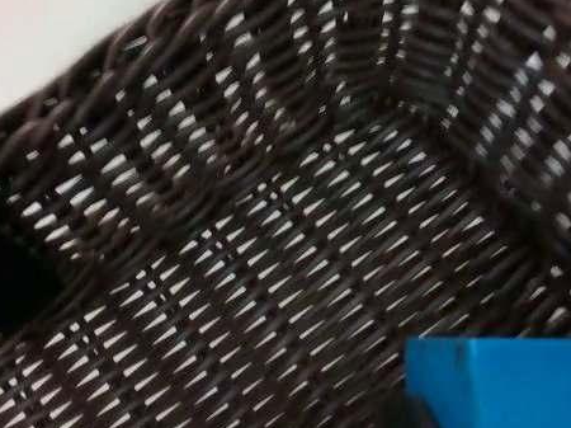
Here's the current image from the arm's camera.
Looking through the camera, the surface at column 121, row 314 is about 26 cm away.
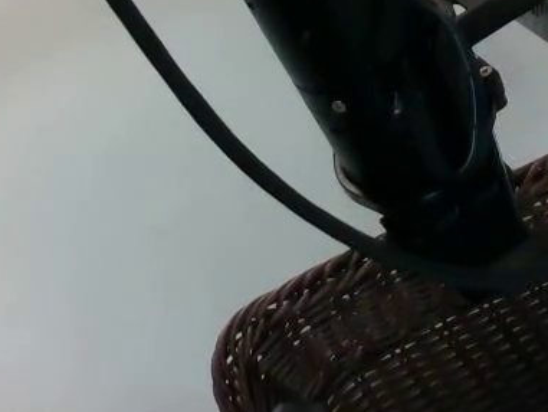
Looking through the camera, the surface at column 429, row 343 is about 43 cm away.
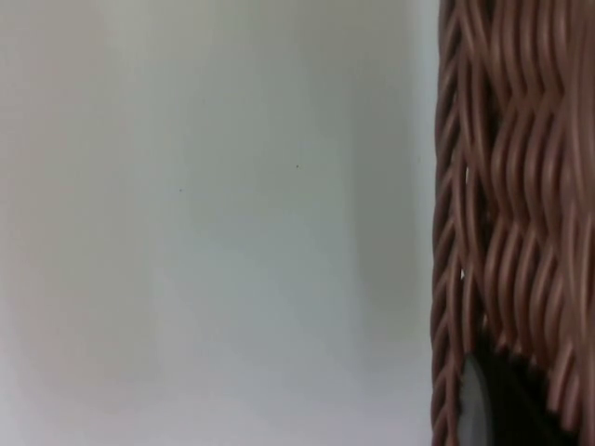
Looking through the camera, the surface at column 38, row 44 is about 23 cm away.
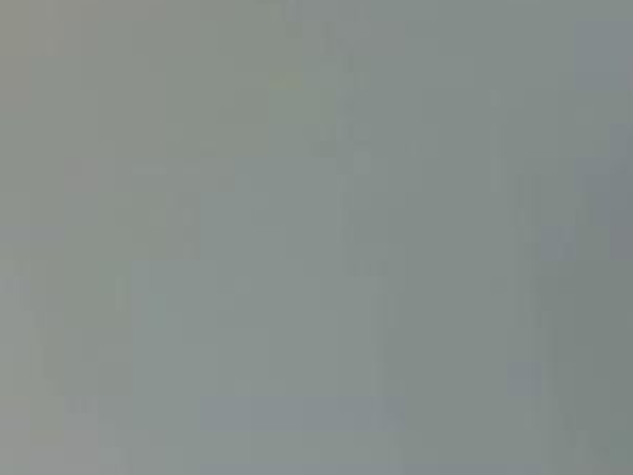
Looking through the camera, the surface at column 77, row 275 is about 55 cm away.
